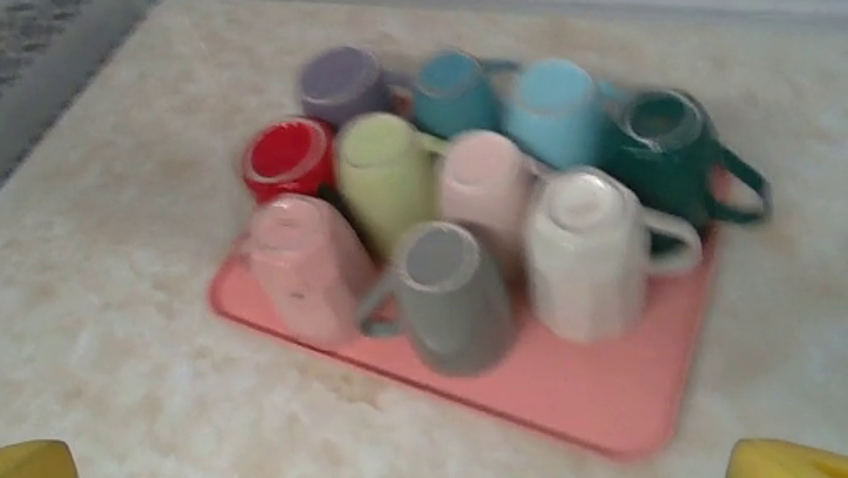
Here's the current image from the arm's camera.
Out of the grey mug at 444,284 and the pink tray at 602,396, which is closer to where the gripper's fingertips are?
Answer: The grey mug.
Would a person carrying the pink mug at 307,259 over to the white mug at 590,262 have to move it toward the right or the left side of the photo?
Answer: Right.
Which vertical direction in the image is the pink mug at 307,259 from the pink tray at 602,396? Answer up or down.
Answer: Up.
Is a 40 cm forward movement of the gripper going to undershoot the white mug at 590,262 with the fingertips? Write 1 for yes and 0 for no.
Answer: 0
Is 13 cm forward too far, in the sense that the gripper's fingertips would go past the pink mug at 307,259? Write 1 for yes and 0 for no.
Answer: 0
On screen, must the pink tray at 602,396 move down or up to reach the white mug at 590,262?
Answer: Up.
